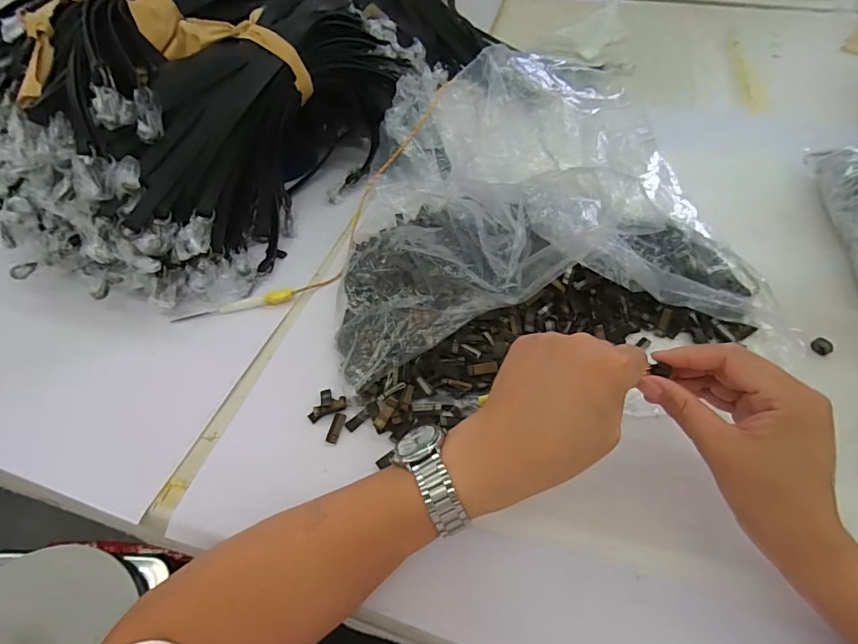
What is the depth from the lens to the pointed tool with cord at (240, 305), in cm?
50.3
